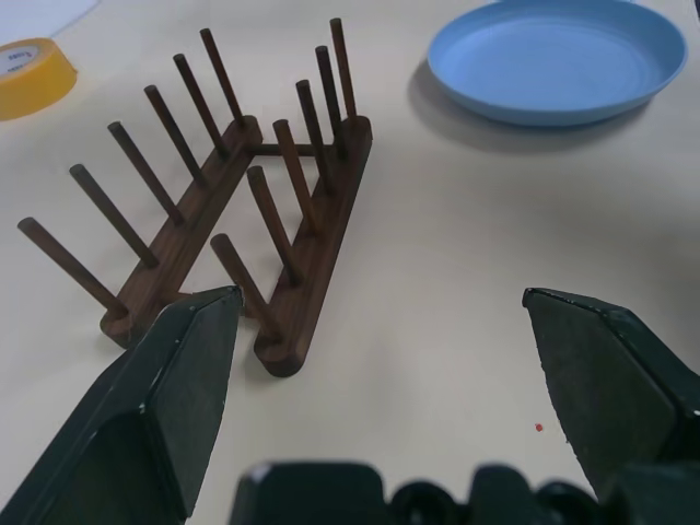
Along the viewing direction, how far away is the surface at <622, 150> in cm? Just the number. Answer: 28.9
Along the viewing direction, how far away is the surface at <328, 154> in cm? Just the number. Answer: 31.0
Along the viewing direction, how far away is the surface at <671, 50> in cm? Just the number. Answer: 31.9
Along the viewing direction, how far away is the surface at <576, 267> in cm? Just the number. Answer: 23.9
Along the viewing direction, how far away is the surface at <588, 429> in cm? Just the number. Answer: 7.9
Along the viewing direction, how far away is the surface at <57, 259> in cm? Just the number. Answer: 20.2
